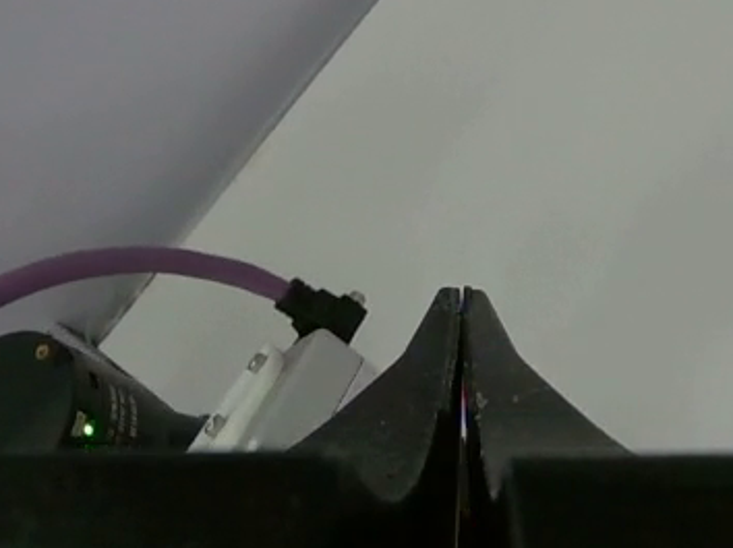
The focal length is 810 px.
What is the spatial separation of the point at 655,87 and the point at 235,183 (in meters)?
0.382

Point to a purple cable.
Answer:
(63, 267)

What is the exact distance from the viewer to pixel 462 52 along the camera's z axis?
2.373ft

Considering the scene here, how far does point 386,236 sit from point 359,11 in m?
0.294

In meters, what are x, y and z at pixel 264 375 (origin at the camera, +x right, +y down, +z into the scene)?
(-0.025, 0.025, 0.214)

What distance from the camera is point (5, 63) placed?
626 millimetres

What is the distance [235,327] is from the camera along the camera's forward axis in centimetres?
68.8

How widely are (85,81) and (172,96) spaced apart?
0.278 ft

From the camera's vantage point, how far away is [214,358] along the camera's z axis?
682 mm

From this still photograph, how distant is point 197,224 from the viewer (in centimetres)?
75.9

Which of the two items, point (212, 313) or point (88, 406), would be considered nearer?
point (88, 406)

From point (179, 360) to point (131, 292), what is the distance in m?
0.120

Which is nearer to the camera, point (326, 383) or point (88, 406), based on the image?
point (326, 383)

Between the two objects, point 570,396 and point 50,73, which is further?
point 50,73

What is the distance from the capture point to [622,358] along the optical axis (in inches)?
21.46

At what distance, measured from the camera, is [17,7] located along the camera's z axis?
0.613 meters

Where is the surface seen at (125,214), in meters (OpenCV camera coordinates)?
(-0.217, -0.056, 0.766)

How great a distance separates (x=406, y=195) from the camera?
2.223 feet
